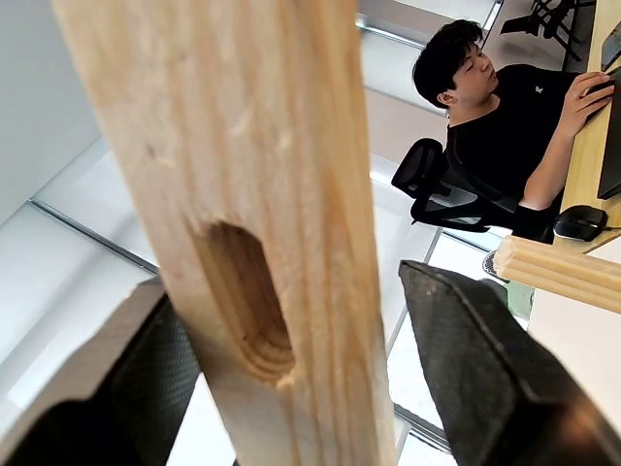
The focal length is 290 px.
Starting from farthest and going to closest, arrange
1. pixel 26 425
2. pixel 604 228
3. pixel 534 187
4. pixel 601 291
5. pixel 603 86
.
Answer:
pixel 534 187 > pixel 603 86 > pixel 604 228 > pixel 601 291 > pixel 26 425

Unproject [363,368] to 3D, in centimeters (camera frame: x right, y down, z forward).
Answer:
(1.2, 2.6, 6.5)

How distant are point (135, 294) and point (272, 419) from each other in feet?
0.144

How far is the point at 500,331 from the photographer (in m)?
0.057

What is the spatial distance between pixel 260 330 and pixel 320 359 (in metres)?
0.016

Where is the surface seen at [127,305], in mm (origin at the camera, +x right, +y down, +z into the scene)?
(-40, 12, 64)

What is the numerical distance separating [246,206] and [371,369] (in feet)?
0.146

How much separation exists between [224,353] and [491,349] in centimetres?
5.5

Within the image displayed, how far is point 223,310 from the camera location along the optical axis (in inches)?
2.47

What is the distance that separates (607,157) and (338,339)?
69.6cm

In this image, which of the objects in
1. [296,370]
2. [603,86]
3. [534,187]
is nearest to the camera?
[296,370]

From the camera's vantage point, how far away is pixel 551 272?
0.164m

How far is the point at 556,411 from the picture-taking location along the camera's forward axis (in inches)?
1.77

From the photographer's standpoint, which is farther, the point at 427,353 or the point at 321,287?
the point at 427,353

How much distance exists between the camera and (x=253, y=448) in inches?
3.10

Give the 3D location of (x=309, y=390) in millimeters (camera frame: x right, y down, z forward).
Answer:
(0, 31, 66)

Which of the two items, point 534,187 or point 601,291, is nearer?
point 601,291

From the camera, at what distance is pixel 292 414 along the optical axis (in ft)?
0.229

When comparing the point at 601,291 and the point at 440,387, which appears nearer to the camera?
the point at 440,387

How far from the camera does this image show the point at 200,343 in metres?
0.067

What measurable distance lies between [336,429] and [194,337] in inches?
1.57

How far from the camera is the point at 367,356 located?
0.064 metres

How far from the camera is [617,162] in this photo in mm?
469
